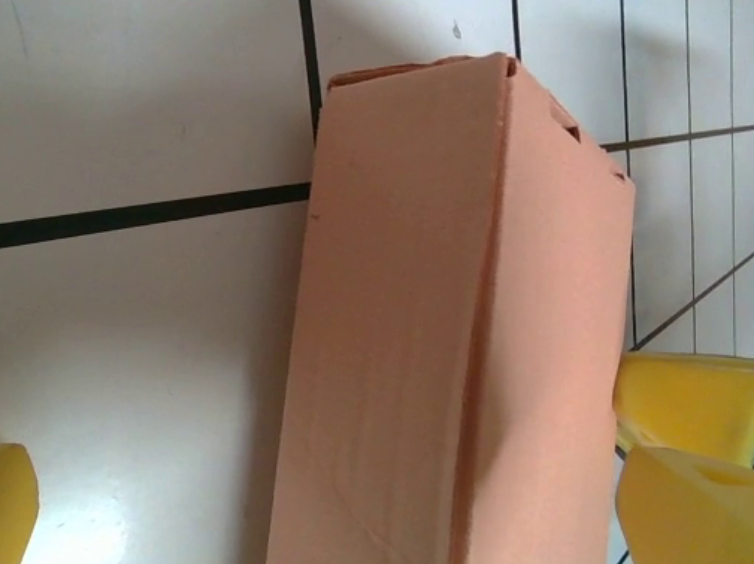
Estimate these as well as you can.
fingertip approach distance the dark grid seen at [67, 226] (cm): 2.5
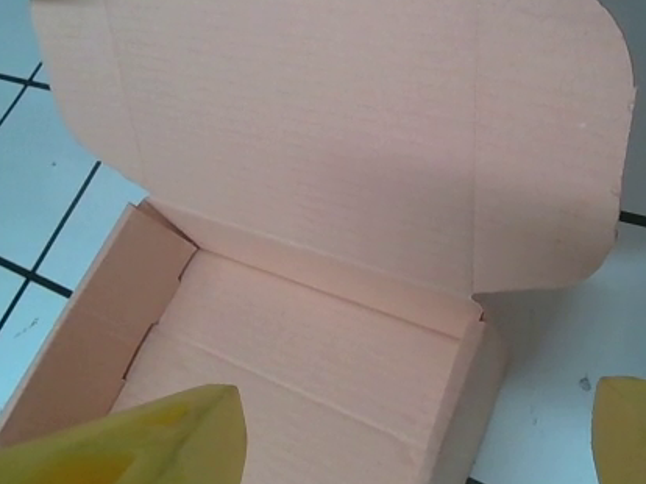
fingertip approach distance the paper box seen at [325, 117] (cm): 9.9
